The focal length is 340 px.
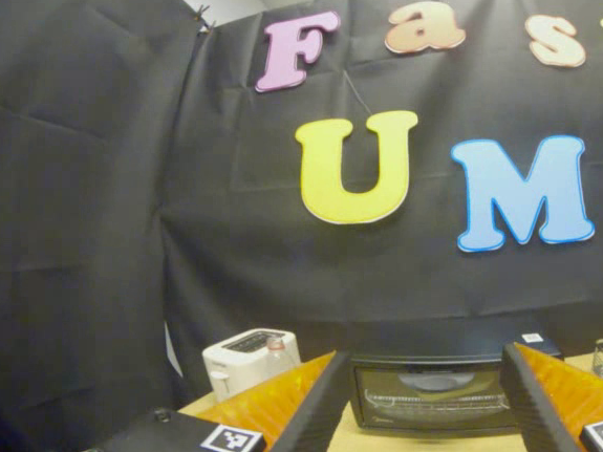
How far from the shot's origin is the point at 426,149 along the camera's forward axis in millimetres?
820

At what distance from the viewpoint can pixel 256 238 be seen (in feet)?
3.196

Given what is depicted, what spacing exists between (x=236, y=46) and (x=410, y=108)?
81.5 centimetres

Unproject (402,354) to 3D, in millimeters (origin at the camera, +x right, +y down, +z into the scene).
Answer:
(151, 246, 503)

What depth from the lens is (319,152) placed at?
93.9 centimetres

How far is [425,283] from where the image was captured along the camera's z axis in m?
0.783

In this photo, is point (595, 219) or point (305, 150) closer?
point (595, 219)

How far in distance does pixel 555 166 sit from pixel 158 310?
1.251 meters

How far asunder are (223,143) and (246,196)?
0.245m

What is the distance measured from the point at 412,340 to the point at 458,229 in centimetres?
35.9

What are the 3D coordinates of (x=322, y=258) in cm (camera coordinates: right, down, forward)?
(5.4, 9.8, 89.4)

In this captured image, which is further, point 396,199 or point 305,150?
point 305,150

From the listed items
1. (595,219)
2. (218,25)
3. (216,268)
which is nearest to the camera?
(595,219)

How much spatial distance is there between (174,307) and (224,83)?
2.976 feet

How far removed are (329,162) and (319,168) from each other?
0.036 meters

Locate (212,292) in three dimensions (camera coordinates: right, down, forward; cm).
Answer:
(-29.3, 23.3, 102.9)

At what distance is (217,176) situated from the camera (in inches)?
41.77

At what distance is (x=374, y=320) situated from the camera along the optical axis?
2.732 feet

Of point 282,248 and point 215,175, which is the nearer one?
point 282,248

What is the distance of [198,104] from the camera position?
45.76 inches

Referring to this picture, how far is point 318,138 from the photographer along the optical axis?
95.0cm

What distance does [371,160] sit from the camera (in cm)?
88.1

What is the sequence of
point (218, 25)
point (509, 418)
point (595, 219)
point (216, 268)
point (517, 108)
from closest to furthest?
1. point (509, 418)
2. point (595, 219)
3. point (517, 108)
4. point (216, 268)
5. point (218, 25)
